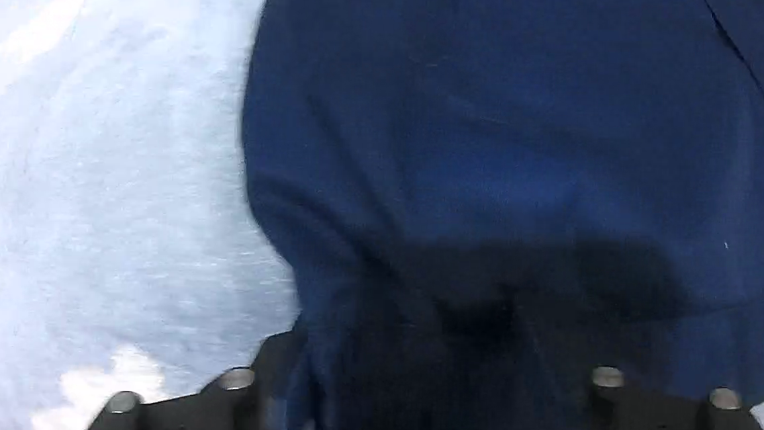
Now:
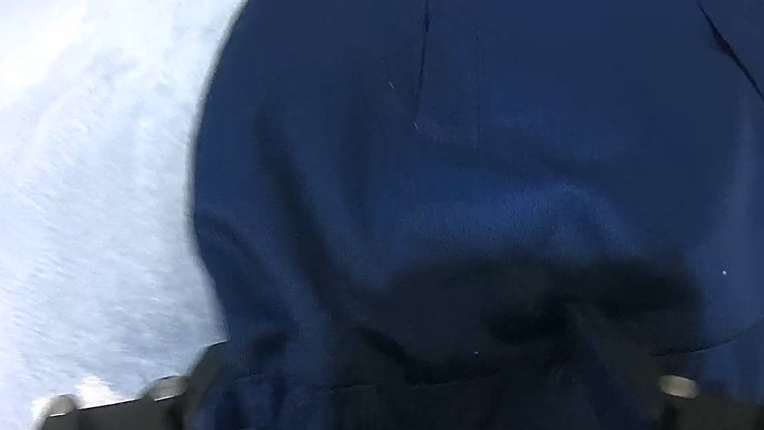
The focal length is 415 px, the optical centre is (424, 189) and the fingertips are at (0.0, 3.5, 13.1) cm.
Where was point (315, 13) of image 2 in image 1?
out of view
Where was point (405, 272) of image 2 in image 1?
[453, 237]
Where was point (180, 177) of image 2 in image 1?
[224, 144]
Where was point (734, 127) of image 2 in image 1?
[732, 117]
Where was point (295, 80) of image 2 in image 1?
[339, 56]
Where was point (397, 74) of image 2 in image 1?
[428, 51]
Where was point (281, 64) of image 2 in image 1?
[324, 40]
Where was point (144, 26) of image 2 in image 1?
out of view
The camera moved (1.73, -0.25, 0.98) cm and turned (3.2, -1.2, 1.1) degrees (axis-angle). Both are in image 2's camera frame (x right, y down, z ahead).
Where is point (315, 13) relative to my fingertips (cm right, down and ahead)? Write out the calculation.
In image 1: out of view, so can't triangulate
Depth by eye ≈ 16.8 cm
Right of the camera ≈ -4.9 cm
Down from the camera ≈ -7.8 cm
From the fingertips = (right, down, depth) - fingertips = (-4.9, -7.8, 16.8) - (0.0, 3.5, 13.1) = (-4.9, -11.3, 3.7) cm
Is that point where the fingertips would close? no
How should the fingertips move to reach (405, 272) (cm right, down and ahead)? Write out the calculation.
In image 1: (453, 237)
Lens distortion: small
Without the rotation = (453, 237) rotated by (-3.2, 1.2, -1.1) degrees = (463, 260)
Parallax in x = 463 - 405 = 58 px
Pixels from centre = 463 - 424 = 39 px
Depth = (focal length · move right - pixels from centre · move ahead) / parallax = (415 · 1.73 - 39 · 0.98) / 58 = (717.95 - 38.22) / 58 = 679.73 / 58 = 11.7 cm
Right of the camera = (x - centre x) · depth / focal length = (405 - 424) · 11.7 / 415 = -0.5 cm
Down from the camera = (y - centre y) · depth / focal length = (272 - 189) · 11.7 / 415 = 2.3 cm
From the fingertips = (right, down, depth) - fingertips = (-0.5, 2.3, 11.7) - (0.0, 3.5, 13.1) = (-0.5, -1.2, -1.4) cm
Is that point where the fingertips would close? maybe
